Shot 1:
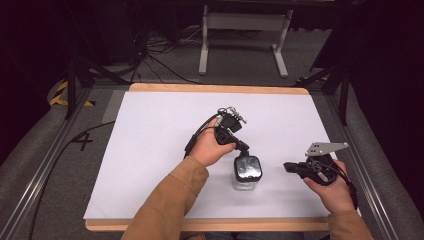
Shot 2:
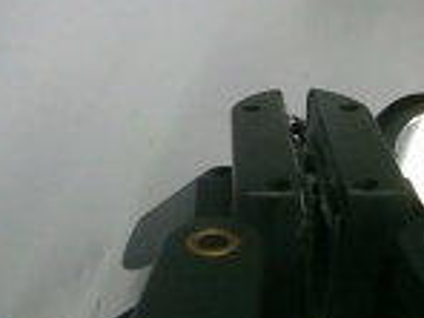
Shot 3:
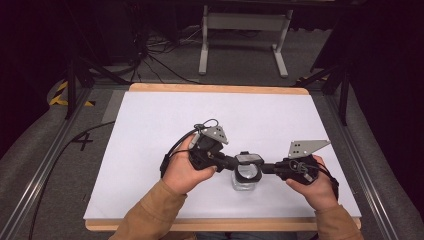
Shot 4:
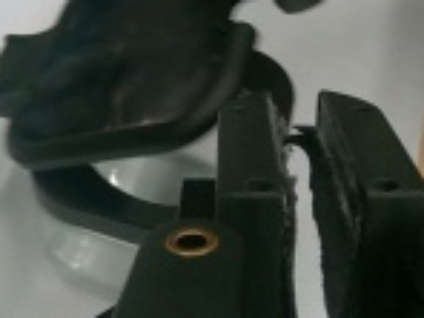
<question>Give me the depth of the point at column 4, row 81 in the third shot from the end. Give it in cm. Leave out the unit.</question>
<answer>19.4</answer>
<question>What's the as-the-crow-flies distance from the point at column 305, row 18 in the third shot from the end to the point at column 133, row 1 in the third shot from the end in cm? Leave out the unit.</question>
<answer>6.6</answer>
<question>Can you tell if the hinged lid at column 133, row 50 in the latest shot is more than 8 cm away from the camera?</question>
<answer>yes</answer>
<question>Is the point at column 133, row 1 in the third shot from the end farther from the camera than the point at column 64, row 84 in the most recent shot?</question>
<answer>yes</answer>
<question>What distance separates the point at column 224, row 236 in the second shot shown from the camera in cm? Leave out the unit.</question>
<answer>7.9</answer>
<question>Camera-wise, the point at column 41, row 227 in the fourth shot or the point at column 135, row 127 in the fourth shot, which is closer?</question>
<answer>point at column 135, row 127 in the fourth shot</answer>
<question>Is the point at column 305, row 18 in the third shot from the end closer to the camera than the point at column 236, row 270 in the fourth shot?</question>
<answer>no</answer>
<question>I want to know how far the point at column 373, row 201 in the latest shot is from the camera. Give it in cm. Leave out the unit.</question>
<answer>7.9</answer>
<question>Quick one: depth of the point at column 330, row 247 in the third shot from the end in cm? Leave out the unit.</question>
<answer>8.6</answer>
